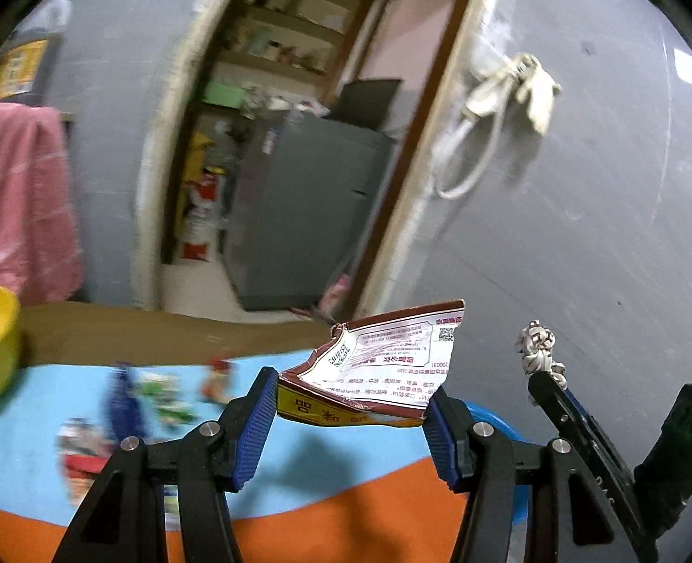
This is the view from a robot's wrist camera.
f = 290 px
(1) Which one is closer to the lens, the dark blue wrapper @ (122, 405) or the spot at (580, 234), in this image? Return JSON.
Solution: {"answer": "dark blue wrapper @ (122, 405)"}
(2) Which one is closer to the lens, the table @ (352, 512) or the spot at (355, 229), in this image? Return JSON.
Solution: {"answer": "table @ (352, 512)"}
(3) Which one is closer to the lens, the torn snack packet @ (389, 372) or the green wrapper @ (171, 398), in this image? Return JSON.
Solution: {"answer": "torn snack packet"}
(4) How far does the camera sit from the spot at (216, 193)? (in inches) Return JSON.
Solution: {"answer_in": 53.5}
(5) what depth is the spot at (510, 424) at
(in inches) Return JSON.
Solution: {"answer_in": 23.3}
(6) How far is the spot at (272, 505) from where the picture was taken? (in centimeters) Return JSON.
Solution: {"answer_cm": 14.8}
